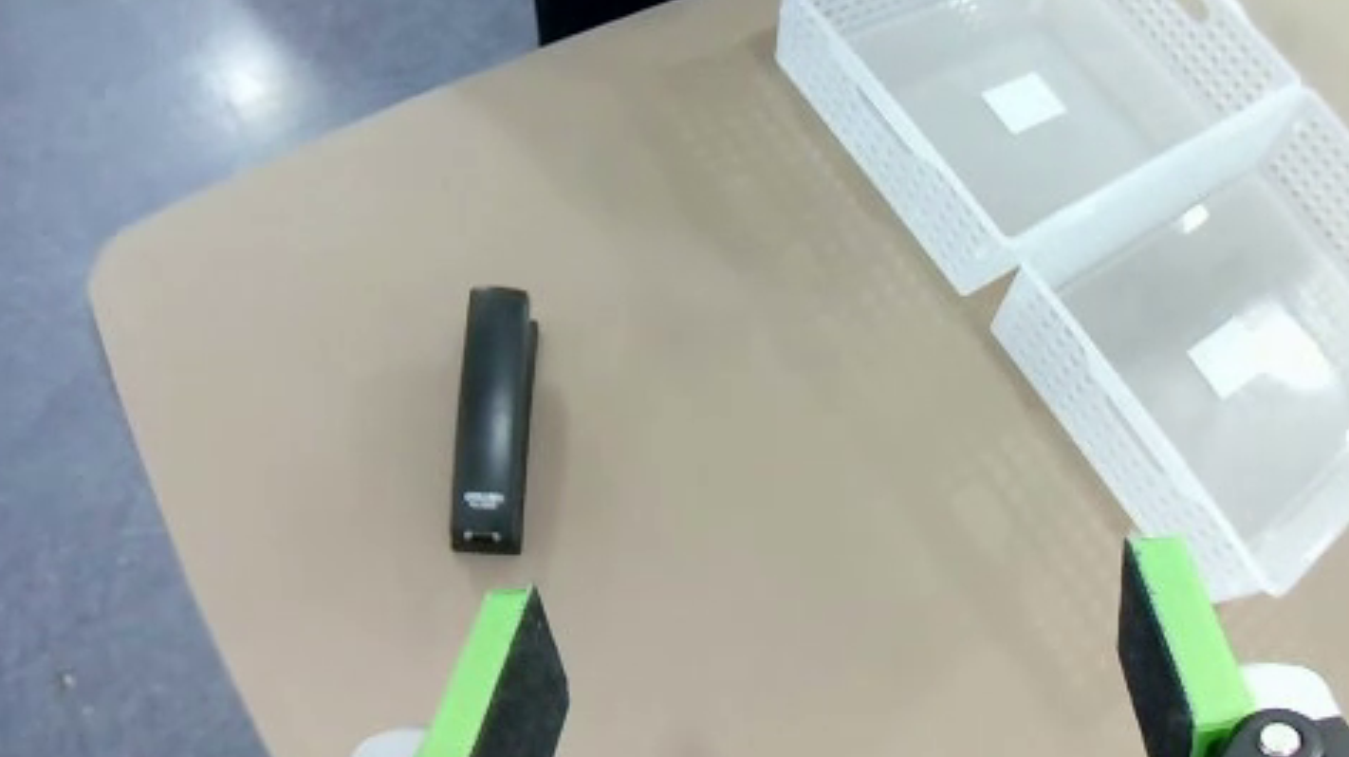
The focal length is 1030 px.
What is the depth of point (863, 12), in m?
0.634
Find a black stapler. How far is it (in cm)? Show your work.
Pixel: (505, 331)
Edge pixels: (484, 550), (504, 289)
Span in the image = sqrt((504 - 484)^2 + (550 - 289)^2) = 262 px
Actual span ≈ 11.7 cm
Depth = focal length * actual span / span in the image = 1030 * 11.7 / 262 = 46.0 cm
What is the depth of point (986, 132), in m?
0.629
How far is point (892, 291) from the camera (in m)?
0.562
